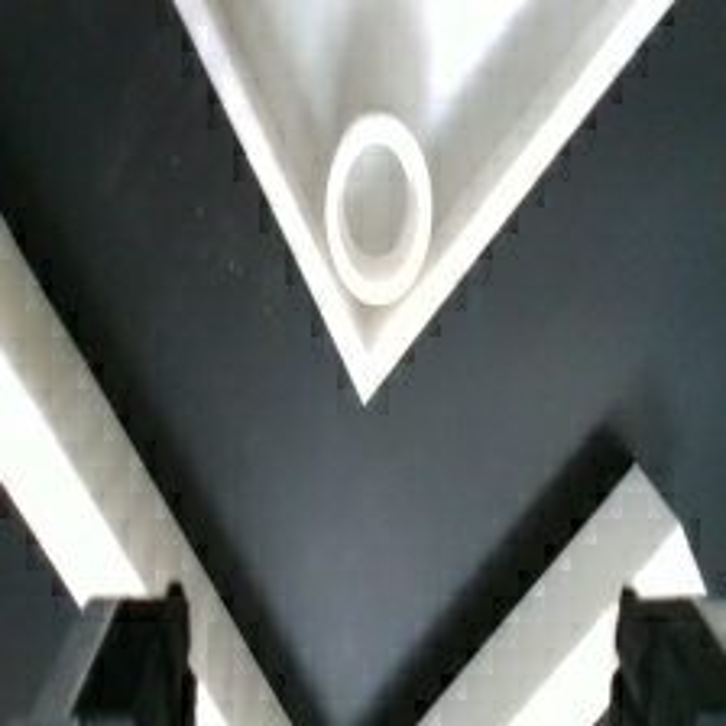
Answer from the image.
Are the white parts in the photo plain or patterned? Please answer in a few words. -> Plain, without any pattern
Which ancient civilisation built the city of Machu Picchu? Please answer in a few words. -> The Inca civilisation
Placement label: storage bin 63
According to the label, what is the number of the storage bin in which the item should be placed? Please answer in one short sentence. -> The item should be placed in storage bin 63.
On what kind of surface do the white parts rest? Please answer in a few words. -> A dark, flat surface
Estimate the true distance between the surface at x=445, y=205 and the round corner socket near x=380, y=202. (Unit: inches) -> 0.9 in
What's the camera depth reading for the round corner socket near x=380, y=202? (Unit: inches) -> 7.1 in
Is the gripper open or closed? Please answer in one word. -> Open
